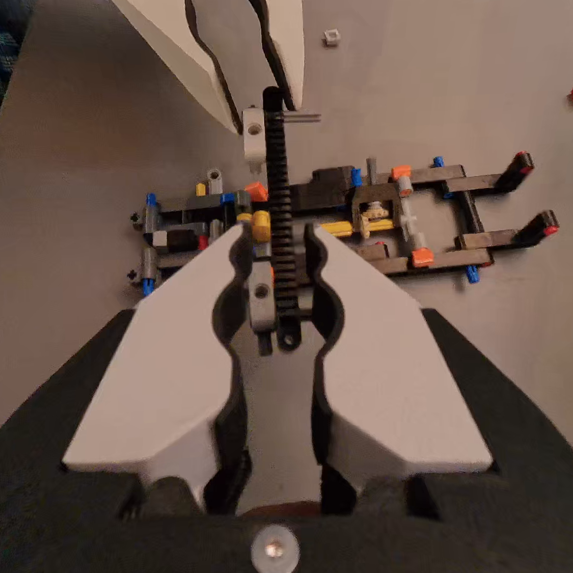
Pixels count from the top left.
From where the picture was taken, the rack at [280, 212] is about 14.5cm away.
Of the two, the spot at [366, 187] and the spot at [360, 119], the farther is the spot at [360, 119].
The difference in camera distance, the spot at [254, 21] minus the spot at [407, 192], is 5.4cm.
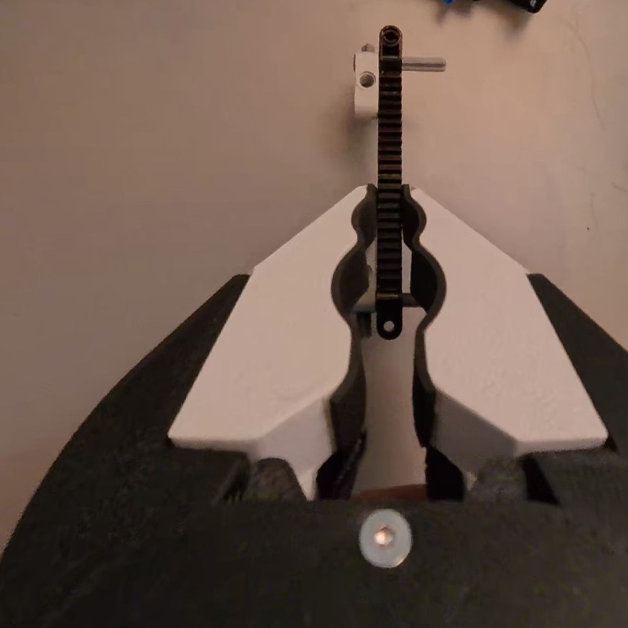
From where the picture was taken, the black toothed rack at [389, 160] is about 13.5cm away.
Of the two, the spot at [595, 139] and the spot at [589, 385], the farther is the spot at [595, 139].
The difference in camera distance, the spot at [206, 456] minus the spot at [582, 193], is -8.8cm.
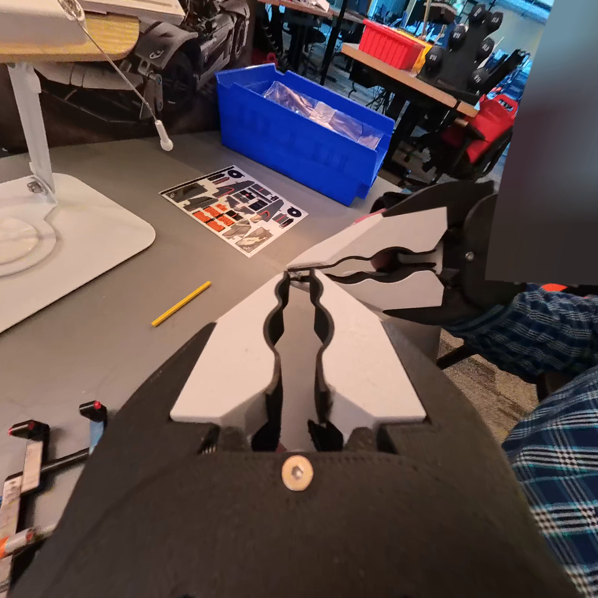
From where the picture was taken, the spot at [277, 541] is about 4.1cm away.
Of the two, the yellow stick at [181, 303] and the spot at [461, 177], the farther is the spot at [461, 177].
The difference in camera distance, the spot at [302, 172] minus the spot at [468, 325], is 18.1cm.
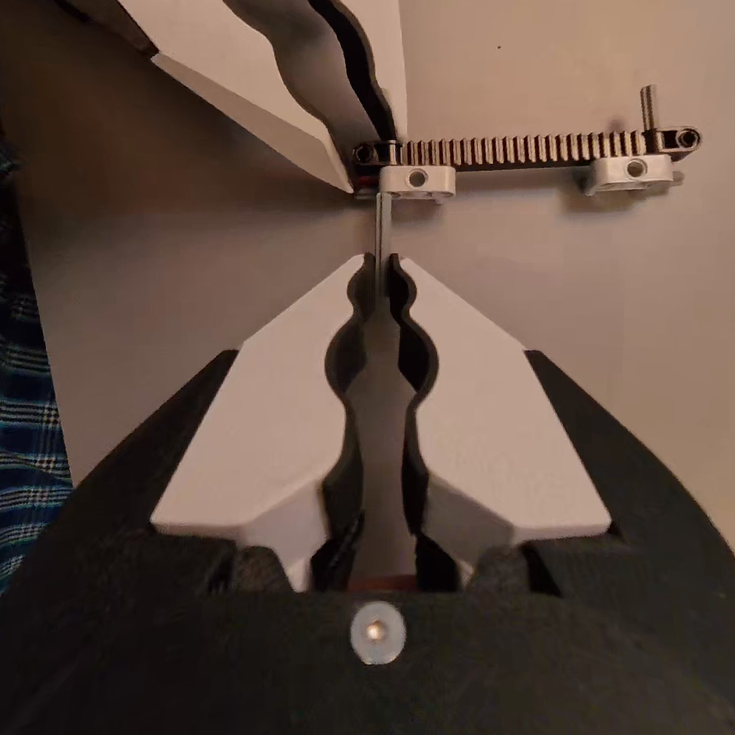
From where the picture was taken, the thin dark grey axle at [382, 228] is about 14.1cm away.
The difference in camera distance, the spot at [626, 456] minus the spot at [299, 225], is -7.9cm.
